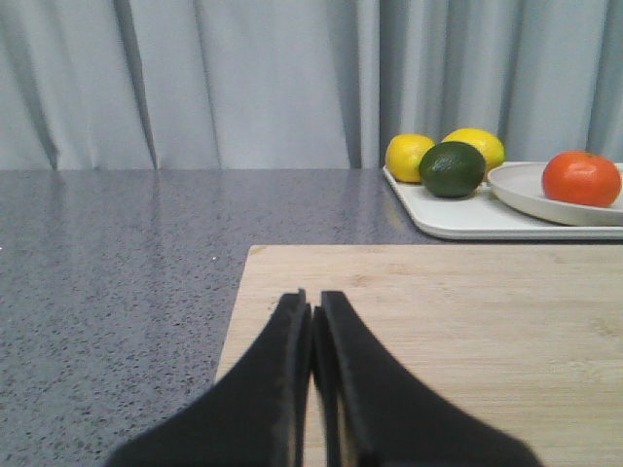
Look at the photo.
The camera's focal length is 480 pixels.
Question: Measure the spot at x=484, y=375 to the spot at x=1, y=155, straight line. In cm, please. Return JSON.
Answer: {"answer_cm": 70.1}

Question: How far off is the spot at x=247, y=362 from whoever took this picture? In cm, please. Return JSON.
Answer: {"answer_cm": 8.4}

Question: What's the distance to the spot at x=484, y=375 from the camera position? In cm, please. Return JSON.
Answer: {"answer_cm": 23.5}

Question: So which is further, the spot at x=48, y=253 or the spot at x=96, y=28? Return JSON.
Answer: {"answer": "spot at x=96, y=28"}

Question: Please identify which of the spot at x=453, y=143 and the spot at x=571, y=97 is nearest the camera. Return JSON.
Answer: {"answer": "spot at x=453, y=143"}

